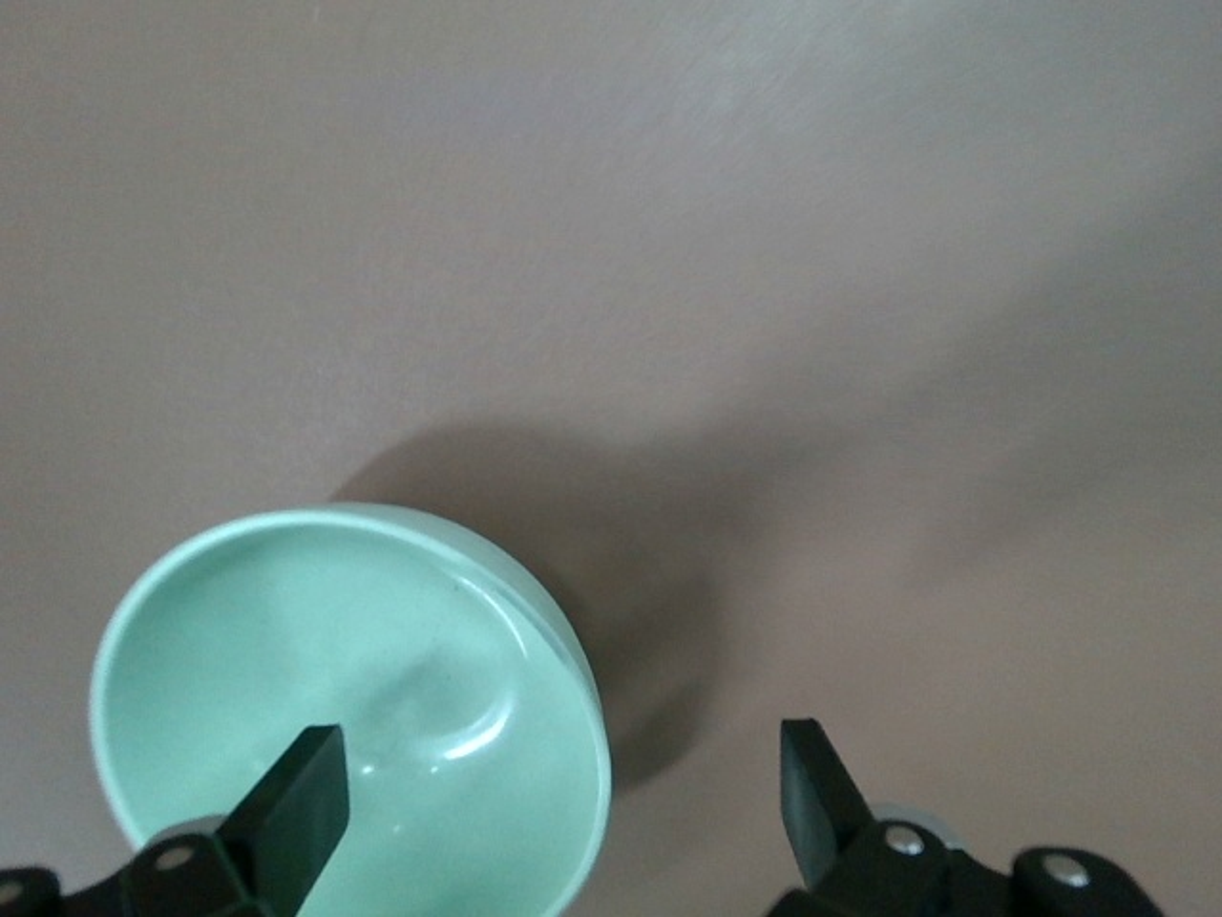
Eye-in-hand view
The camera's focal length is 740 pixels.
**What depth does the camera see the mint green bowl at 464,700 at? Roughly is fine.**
22 centimeters.

